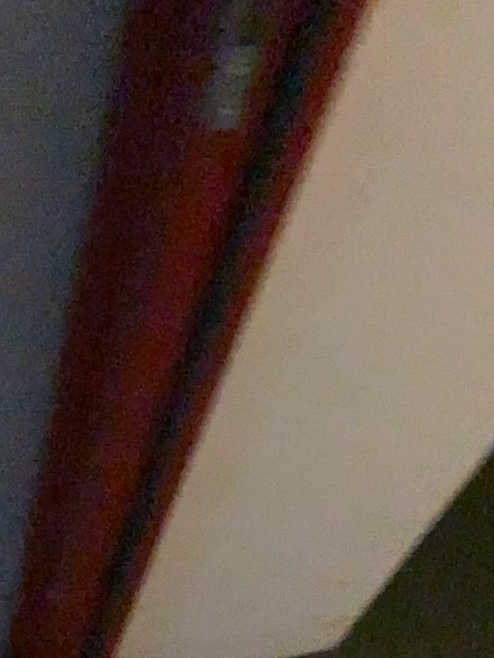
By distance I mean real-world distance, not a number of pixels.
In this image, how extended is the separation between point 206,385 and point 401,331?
15 centimetres

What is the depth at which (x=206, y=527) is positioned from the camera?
990 mm

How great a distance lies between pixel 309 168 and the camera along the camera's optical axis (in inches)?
24.8

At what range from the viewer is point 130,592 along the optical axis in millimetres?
1000

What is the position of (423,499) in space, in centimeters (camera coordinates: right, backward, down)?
(16, -106, 16)

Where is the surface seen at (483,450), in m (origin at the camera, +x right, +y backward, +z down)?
(0.20, -1.01, 0.11)

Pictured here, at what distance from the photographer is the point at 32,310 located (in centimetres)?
80

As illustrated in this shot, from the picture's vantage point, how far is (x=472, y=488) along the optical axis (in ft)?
5.05

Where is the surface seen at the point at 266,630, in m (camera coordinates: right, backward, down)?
(0.02, -1.26, 0.33)

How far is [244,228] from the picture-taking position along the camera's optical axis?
66 cm

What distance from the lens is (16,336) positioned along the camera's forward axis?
828 mm

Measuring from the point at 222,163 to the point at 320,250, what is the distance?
109mm

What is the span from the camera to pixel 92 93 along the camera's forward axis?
0.63 meters

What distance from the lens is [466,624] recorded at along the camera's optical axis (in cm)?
144
